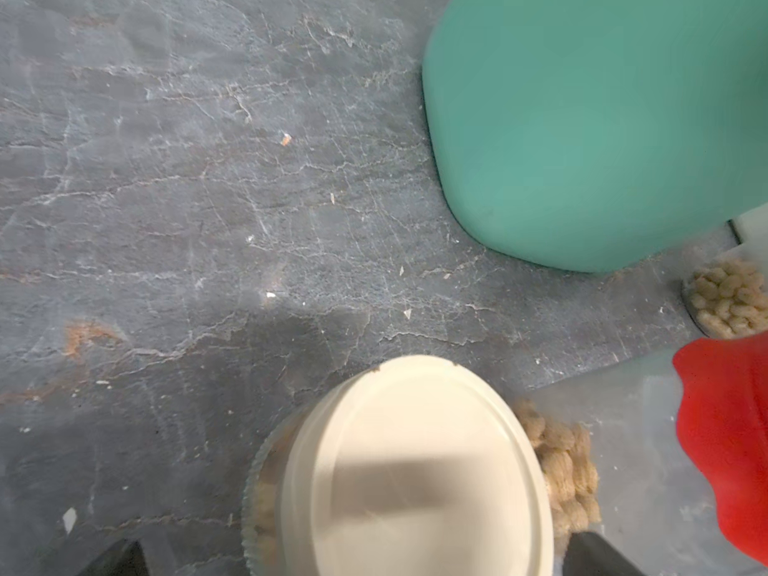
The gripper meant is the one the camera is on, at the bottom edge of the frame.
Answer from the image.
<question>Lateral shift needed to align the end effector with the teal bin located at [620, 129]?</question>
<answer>Right: 120 mm.</answer>
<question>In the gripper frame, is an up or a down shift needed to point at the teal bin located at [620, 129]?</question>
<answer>Up.</answer>
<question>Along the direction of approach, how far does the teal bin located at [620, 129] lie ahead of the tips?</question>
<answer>Around 140 mm.</answer>
